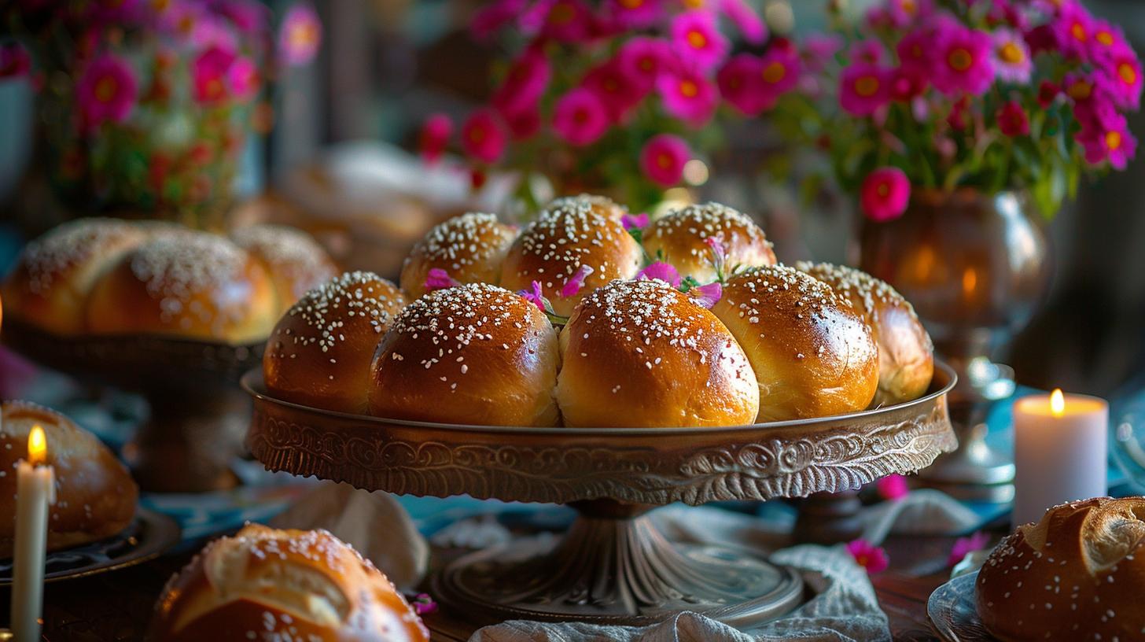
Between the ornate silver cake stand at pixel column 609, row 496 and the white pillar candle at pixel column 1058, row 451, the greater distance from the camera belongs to the white pillar candle.
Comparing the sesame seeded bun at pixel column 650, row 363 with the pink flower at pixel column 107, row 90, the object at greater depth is the pink flower.
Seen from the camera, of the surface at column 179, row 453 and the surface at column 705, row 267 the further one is the surface at column 179, row 453.
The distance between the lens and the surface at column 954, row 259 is 1.021 meters.
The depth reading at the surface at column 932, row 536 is 0.975 meters.
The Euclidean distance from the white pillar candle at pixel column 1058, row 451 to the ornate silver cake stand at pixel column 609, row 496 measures 0.268 meters.
